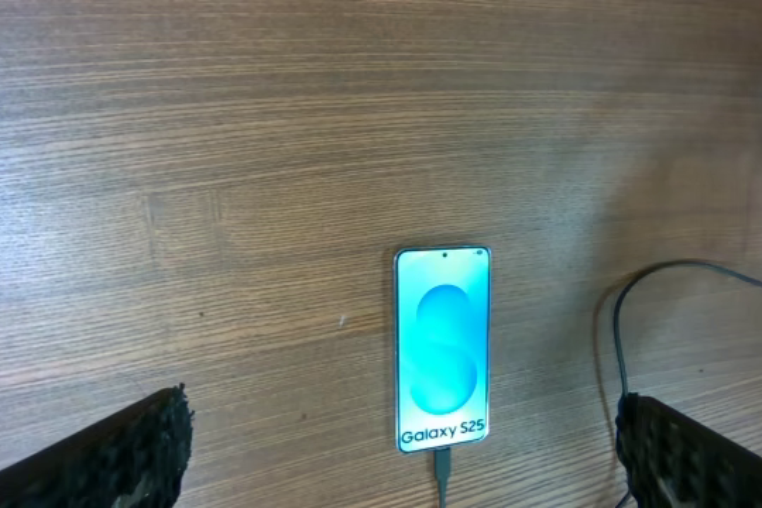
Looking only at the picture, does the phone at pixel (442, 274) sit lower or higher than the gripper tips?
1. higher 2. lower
1
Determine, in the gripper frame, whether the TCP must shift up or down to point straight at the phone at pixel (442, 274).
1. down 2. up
1
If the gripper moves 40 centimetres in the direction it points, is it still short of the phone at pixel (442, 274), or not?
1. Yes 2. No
2
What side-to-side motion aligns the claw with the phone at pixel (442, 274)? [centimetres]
2.0 centimetres right
